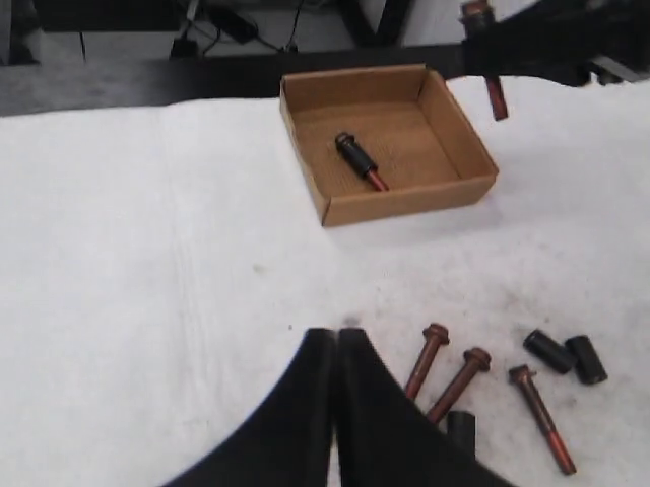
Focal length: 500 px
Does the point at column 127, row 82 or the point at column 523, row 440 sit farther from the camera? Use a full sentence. Of the pair the point at column 127, row 82 and the point at column 523, row 440, the one farther out is the point at column 127, row 82.
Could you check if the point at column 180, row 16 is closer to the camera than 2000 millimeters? Yes.
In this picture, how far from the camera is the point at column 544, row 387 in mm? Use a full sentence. From where the picture was taken, the point at column 544, row 387 is about 368 millimeters away.
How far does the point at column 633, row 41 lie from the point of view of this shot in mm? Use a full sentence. The image puts the point at column 633, row 41 at a depth of 232 millimeters.
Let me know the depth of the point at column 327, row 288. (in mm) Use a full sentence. The point at column 327, row 288 lies at roughly 387 millimeters from the camera.
